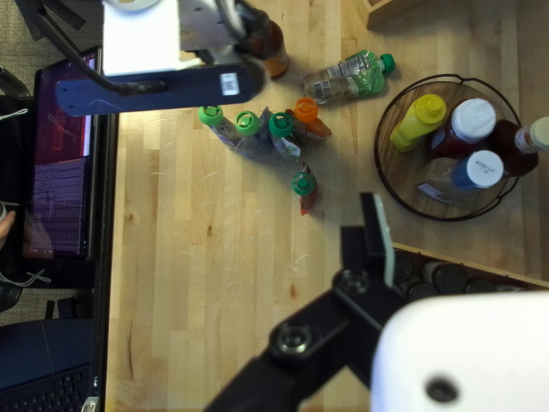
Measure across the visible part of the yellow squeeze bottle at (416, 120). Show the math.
Real size ≈ 4.2 cm
Opposite edges: (408, 110), (427, 133)
Apparent size = sqrt((427 - 408)^2 + (133 - 110)^2) = 30 px
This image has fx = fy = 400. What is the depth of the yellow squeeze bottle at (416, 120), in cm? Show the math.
Distance from the camera = focal length * real size / apparent size = 400 * 4.2 / 30 = 56.0 cm
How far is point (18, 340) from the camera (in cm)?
85.3
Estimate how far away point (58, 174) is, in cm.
71.0
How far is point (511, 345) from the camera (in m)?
0.078
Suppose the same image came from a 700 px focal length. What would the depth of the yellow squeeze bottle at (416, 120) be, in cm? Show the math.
Distance from the camera = focal length * real size / apparent size = 700 * 4.2 / 30 = 98.0 cm
